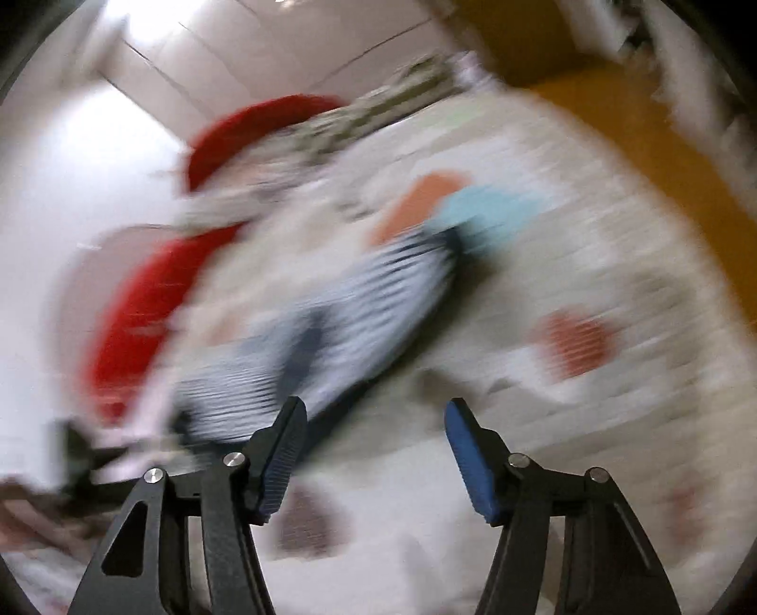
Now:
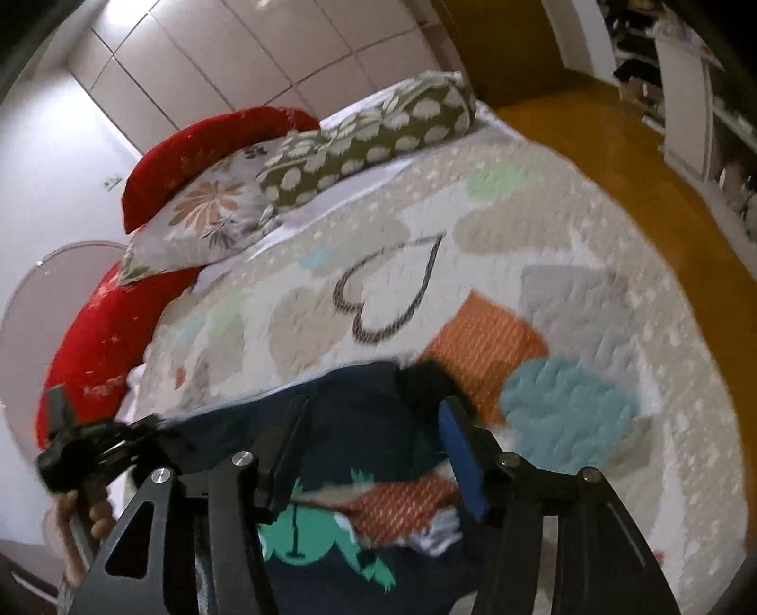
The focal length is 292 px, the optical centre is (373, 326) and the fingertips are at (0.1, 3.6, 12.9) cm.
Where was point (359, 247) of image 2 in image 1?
[363, 172]
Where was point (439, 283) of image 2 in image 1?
[410, 173]
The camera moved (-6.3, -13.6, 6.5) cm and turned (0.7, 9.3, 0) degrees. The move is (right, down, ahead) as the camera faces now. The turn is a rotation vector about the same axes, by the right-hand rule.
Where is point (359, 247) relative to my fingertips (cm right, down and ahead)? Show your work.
Same point in image 1: (363, 172)
Lens distortion: too large to triangulate
Depth ~ 33.0 cm
Right of the camera ~ -1.7 cm
Down from the camera ~ -9.1 cm
Offset = (right, down, depth) - fingertips = (-1.7, -9.1, 33.0) - (0.1, 3.6, 12.9) = (-1.8, -12.7, 20.1) cm
Between the fingers? no
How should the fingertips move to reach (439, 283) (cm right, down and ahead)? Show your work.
Same point in image 1: (410, 173)
Lens distortion: too large to triangulate
Depth ~ 24.4 cm
Right of the camera ~ 5.7 cm
Down from the camera ~ -3.7 cm
Offset = (right, down, depth) - fingertips = (5.7, -3.7, 24.4) - (0.1, 3.6, 12.9) = (5.6, -7.3, 11.5) cm
Between the fingers? no
